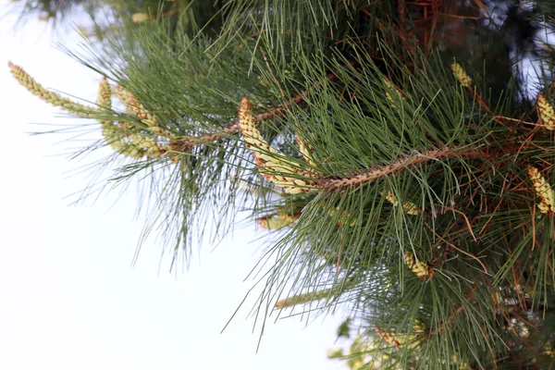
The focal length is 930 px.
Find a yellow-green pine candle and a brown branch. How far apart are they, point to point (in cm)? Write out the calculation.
Yellow-green pine candle: at (263, 157), depth ≈ 76.9 cm
Brown branch: at (400, 166), depth ≈ 79.3 cm
Offset in the image plane ≈ 11.6 cm
Depth offset = 79.3 - 76.9 = 2.4 cm
Distance = sqrt(offset in the image plane^2 + depth offset^2) = sqrt(11.6^2 + 2.4^2) = 11.8 cm
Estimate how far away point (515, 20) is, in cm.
116.3
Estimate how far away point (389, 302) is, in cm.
99.0
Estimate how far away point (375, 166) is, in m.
0.793
